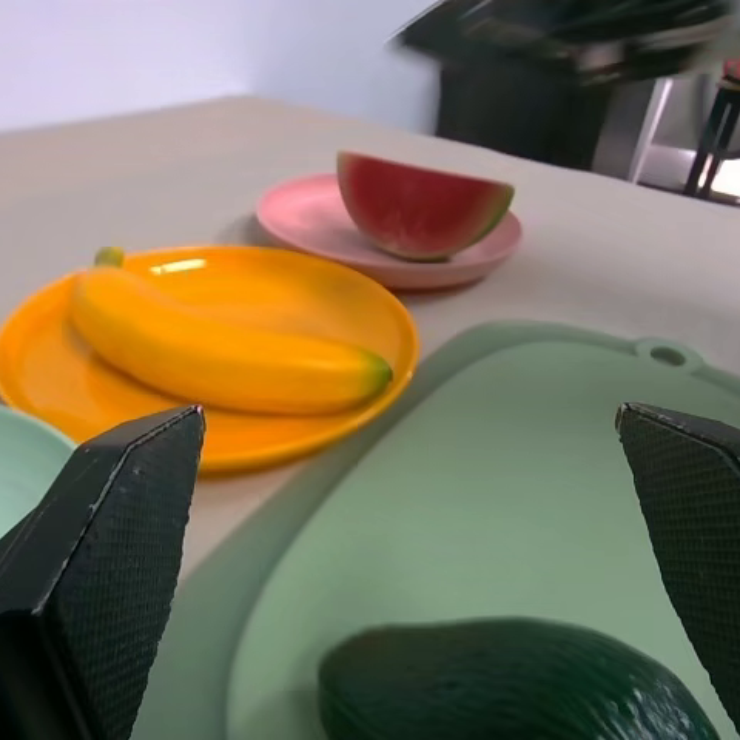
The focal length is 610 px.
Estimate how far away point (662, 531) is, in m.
0.090
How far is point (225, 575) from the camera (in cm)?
19.2
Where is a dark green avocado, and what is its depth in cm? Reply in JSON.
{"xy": [500, 679], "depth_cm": 12.4}
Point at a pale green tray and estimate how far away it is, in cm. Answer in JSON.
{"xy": [458, 520], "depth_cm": 21.9}
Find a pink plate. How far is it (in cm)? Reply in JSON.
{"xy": [304, 215], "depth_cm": 46.3}
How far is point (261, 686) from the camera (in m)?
0.160
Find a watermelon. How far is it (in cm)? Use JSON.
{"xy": [421, 215], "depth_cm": 40.7}
